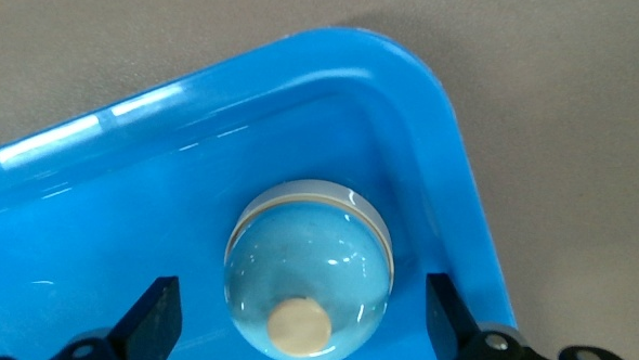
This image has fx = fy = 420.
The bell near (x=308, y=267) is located 3.6 centimetres from the end effector's fingertips.
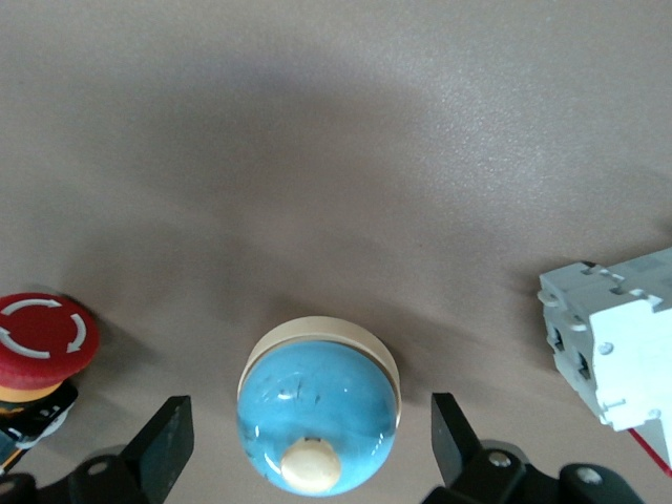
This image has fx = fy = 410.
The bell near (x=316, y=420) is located 3.6 centimetres from the end effector's fingertips.
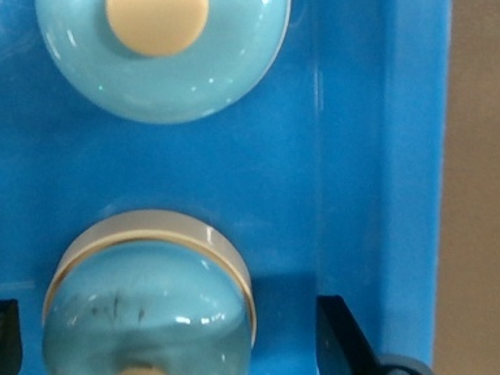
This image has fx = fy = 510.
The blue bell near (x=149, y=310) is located 3.8 centimetres from the end effector's fingertips.
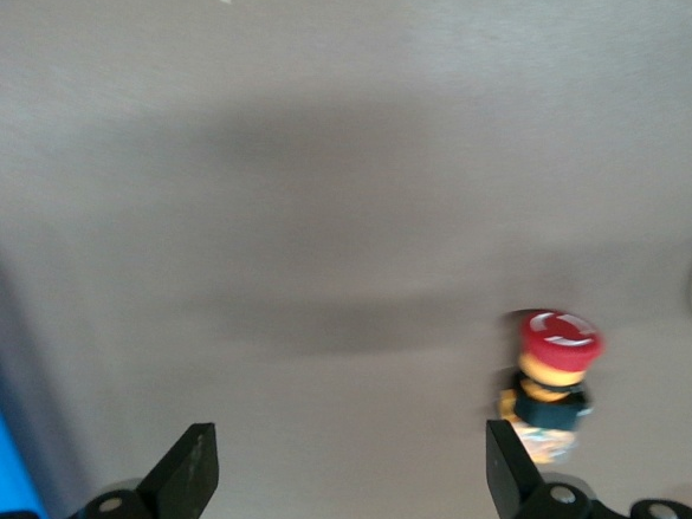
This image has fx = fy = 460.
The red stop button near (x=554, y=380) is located 11.1 centimetres from the end effector's fingertips.
